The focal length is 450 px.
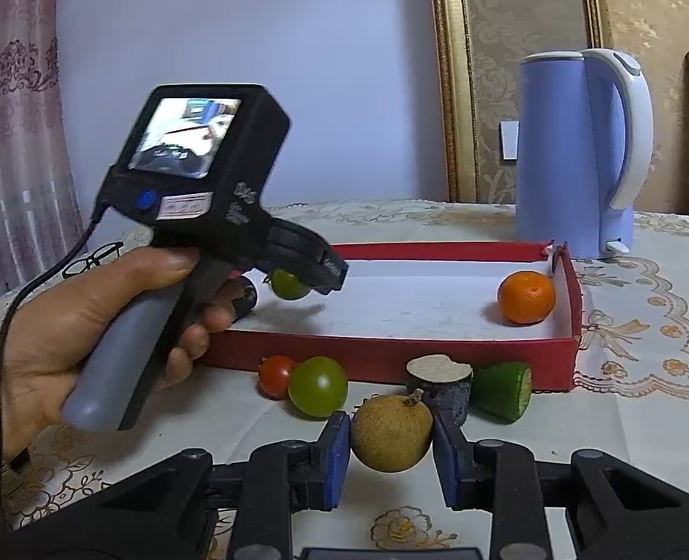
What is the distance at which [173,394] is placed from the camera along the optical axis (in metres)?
0.30

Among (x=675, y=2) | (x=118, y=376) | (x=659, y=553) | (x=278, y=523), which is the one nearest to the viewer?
(x=659, y=553)

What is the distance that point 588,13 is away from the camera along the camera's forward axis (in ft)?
2.63

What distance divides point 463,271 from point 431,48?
82.5 cm

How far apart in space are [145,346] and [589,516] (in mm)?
201

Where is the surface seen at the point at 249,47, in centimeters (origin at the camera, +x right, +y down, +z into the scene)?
(-27.1, -63.6, 110.9)

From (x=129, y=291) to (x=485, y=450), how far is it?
0.18 meters

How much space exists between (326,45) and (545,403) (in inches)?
42.98

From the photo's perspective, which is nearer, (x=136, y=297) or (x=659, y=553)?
(x=659, y=553)

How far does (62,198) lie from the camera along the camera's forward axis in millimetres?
1350

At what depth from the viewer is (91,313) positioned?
19.0cm

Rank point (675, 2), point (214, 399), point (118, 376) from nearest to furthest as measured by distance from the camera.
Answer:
point (118, 376) → point (214, 399) → point (675, 2)

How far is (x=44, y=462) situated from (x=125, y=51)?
53.24 inches

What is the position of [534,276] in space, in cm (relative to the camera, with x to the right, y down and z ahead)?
(14.3, -0.4, 32.0)

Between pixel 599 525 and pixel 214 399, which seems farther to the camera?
pixel 214 399

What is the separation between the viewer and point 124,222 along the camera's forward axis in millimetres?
1368

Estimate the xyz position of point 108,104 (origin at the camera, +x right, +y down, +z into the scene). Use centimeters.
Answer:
(-76.8, -57.2, 124.3)

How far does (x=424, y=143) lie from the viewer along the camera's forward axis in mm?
1101

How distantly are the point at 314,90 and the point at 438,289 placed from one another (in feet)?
2.91

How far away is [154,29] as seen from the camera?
3.724ft

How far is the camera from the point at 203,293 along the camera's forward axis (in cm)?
23.7

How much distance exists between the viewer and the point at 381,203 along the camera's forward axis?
83.4cm
